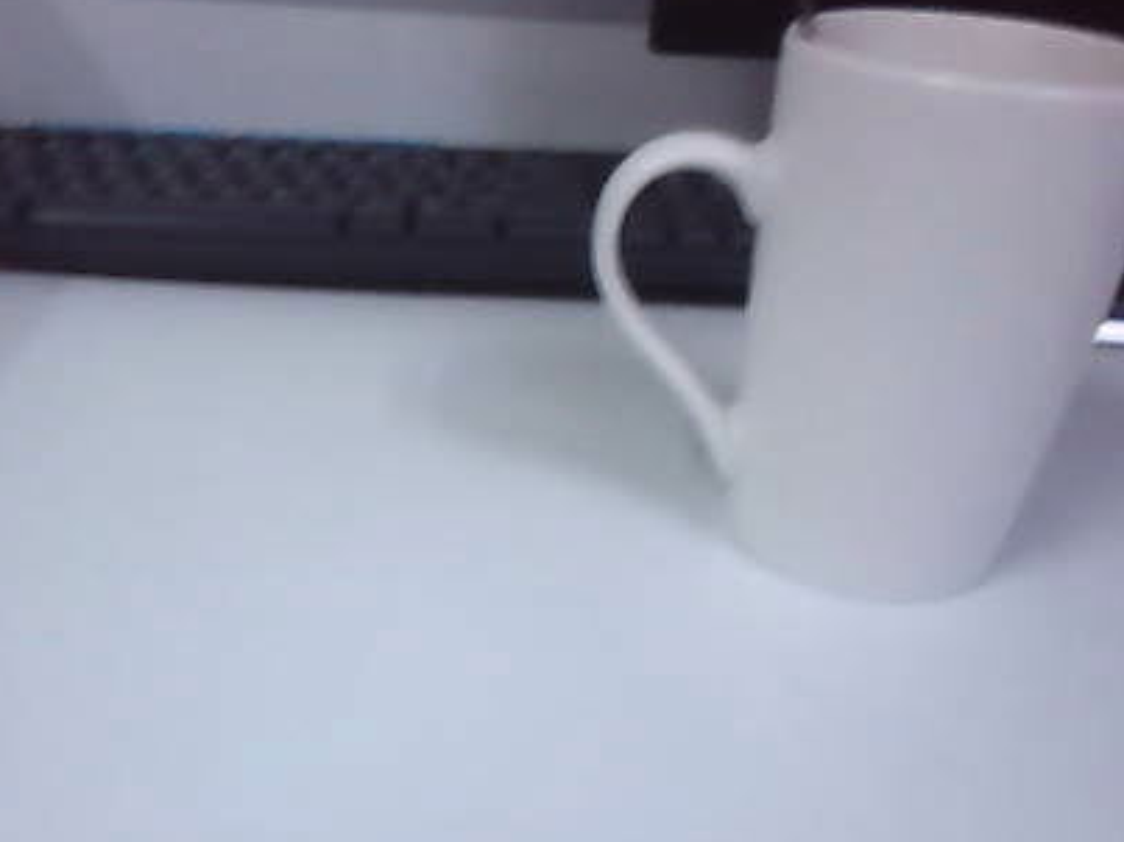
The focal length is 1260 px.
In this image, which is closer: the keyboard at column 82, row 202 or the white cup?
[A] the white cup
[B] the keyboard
A
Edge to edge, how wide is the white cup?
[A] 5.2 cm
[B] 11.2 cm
B
